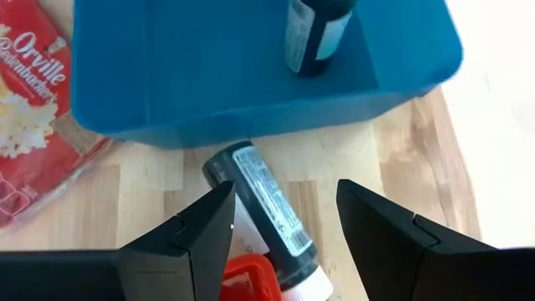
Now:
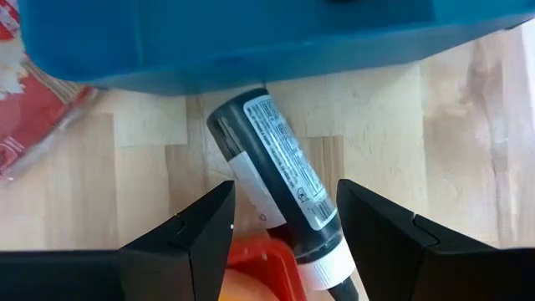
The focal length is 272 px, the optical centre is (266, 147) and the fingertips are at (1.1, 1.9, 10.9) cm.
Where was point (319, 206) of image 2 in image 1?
[297, 236]
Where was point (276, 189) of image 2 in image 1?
[260, 221]
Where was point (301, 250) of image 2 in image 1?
[282, 275]
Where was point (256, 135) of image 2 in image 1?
[243, 176]
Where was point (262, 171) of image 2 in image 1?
[248, 206]
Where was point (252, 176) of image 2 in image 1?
[239, 211]
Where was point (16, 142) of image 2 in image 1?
[32, 190]
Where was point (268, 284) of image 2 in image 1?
out of view
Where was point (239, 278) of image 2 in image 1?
out of view
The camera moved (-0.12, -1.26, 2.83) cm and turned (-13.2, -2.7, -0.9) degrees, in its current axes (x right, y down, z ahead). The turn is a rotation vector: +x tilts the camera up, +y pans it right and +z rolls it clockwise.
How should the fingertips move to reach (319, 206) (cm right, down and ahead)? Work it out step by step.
Match in image 1: (297, 236)
Lens distortion: small
Corrected for the turn = (297, 236) rotated by (13.2, 2.7, 0.9) degrees = (307, 171)
Parallax in y = 171 - 206 = -35 px
Pixels from centre = 171 - 147 = 24 px
Depth = (focal length * move down - pixels from centre * move ahead) / parallax = (272 * (-1.26) - 24 * 2.83) / (-35) = (-342.72 - 67.92) / (-35) = -410.64 / (-35) = 11.7 cm
Right of the camera = (x - centre x) * depth / focal length = (319 - 266) * 11.7 / 272 = 2.3 cm
Down from the camera = (y - centre y) * depth / focal length = (206 - 147) * 11.7 / 272 = 2.5 cm
Offset = (right, down, depth) - fingertips = (2.3, 2.5, 11.7) - (1.1, 1.9, 10.9) = (1.2, 0.6, 0.8) cm
Between the fingers? yes
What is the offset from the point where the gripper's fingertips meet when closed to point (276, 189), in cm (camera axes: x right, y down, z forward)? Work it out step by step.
Match in image 1: (260, 221)
Lens distortion: small
Corrected for the turn = (260, 221) rotated by (13.2, 2.7, 0.9) degrees = (272, 157)
Parallax in y = 157 - 189 = -32 px
Pixels from centre = 157 - 147 = 10 px
Depth = (focal length * move down - pixels from centre * move ahead) / parallax = (272 * (-1.26) - 10 * 2.83) / (-32) = (-342.72 - 28.3) / (-32) = -371.02 / (-32) = 11.6 cm
Right of the camera = (x - centre x) * depth / focal length = (276 - 266) * 11.6 / 272 = 0.4 cm
Down from the camera = (y - centre y) * depth / focal length = (189 - 147) * 11.6 / 272 = 1.8 cm
Offset = (right, down, depth) - fingertips = (0.4, 1.8, 11.6) - (1.1, 1.9, 10.9) = (-0.7, -0.1, 0.7) cm
Between the fingers? maybe
